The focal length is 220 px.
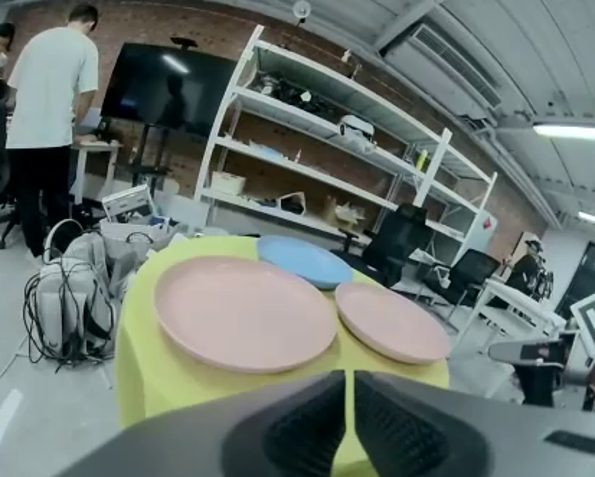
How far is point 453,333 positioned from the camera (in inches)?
71.49

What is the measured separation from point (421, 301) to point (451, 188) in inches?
68.21

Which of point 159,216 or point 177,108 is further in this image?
point 177,108

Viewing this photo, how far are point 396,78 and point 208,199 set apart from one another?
256.7 cm

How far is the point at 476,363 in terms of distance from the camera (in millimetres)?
1382

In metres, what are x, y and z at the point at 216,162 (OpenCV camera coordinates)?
(-0.853, -0.795, 2.275)

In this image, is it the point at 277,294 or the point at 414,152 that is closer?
the point at 277,294

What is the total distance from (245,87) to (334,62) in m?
1.03

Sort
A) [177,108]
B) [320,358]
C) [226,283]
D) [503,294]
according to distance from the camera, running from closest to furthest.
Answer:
1. [320,358]
2. [226,283]
3. [503,294]
4. [177,108]

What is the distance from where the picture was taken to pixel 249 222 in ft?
8.26

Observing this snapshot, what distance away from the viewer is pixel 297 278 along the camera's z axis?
0.40m

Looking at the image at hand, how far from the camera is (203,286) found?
0.33m

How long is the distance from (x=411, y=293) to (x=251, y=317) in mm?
2792

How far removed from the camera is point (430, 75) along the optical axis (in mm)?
1831

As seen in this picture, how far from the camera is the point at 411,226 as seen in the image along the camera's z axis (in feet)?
5.71

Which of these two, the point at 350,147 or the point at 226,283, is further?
the point at 350,147

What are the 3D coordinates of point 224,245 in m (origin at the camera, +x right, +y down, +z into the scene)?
(-0.176, 0.015, 0.530)

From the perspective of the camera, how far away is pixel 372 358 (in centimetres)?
27.8

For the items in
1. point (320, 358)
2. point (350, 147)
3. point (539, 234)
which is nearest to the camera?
point (320, 358)

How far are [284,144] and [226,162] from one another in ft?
2.08

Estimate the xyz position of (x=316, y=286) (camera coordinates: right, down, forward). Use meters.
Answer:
(0.037, 0.099, 0.446)

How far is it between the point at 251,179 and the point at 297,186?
0.51 m

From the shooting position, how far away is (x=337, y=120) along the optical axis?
226.2cm
